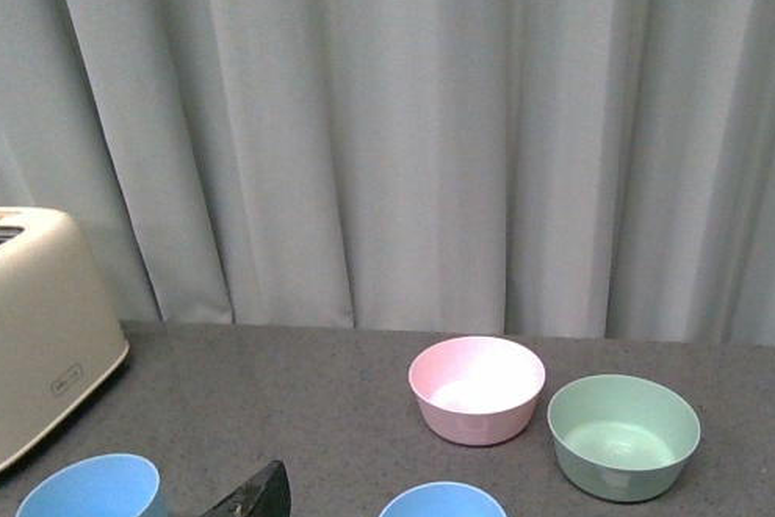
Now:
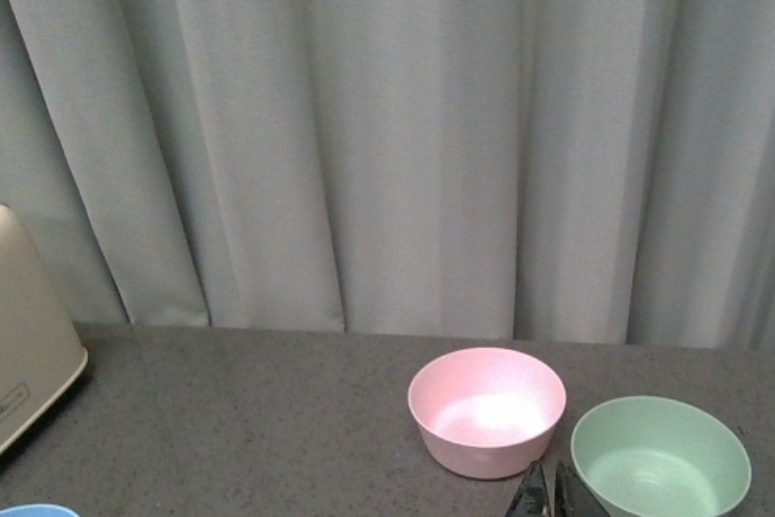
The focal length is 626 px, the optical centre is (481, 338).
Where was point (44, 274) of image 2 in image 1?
[96, 272]
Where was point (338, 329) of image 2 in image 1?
[348, 326]
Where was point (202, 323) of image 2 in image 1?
[227, 320]
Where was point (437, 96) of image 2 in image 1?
[435, 119]
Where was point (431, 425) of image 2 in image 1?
[428, 397]
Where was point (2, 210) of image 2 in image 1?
[64, 217]
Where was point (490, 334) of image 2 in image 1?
[484, 330]
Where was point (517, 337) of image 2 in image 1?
[507, 333]
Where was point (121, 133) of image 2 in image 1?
[164, 152]
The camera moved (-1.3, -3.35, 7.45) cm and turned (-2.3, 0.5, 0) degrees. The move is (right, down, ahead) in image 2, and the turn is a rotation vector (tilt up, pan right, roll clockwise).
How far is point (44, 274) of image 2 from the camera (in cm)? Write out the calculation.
Same point in image 1: (96, 272)
Lens distortion: small
With the camera's turn undone = (96, 272) rotated by (2.3, -0.5, 0) degrees = (86, 246)
Disparity in x = 86 - 44 = 42 px
Pixels from centre = 86 - 481 = -395 px
Depth = (focal length × move right - pixels from centre × move ahead) / disparity = (626 × (-1.3) - (-395) × 7.45) / 42 = (-813.8 - (-2942.75)) / 42 = 2128.95 / 42 = 50.7 cm
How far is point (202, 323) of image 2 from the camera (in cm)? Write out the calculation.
Same point in image 1: (227, 320)
Lens distortion: small
With the camera's turn undone = (227, 320) rotated by (2.3, -0.5, 0) degrees = (220, 295)
Disparity in y = 295 - 323 = -28 px
Pixels from centre = 295 - 338 = -43 px
Depth = (focal length × move down - pixels from centre × move ahead) / disparity = (626 × (-3.35) - (-43) × 7.45) / (-28) = (-2097.1 - (-320.35)) / (-28) = -1776.75 / (-28) = 63.5 cm
